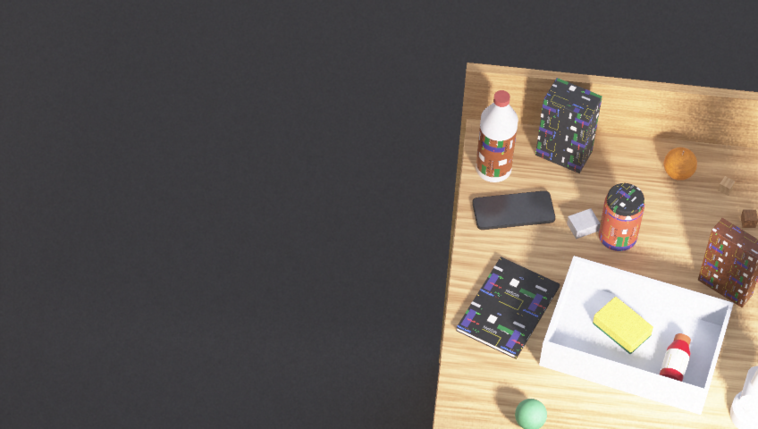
(1) Compute the depth of the block at <749, 218> in camera coordinates. [m] Just the number.
Solution: 3.81
(2) depth from camera for pixel <722, 190>
[m] Just the number.
Solution: 3.87
(3) What distance is the phone at <513, 210> from the camera at (m)? Just the number.
Solution: 3.83
(4) Kindly provide the distance between the phone at <513, 210> and pixel <540, 130>. [m] Just the number.
Solution: 0.16
(5) Pixel <37, 21> vs the ball at <531, 414>: is the first one farther from the camera? (yes/no)
Solution: Yes
(6) Pixel <530, 402> or pixel <66, 172>, which one's closer?
Solution: pixel <530, 402>
(7) Camera-to-pixel <540, 130> range (m)? Just the number.
Solution: 3.85
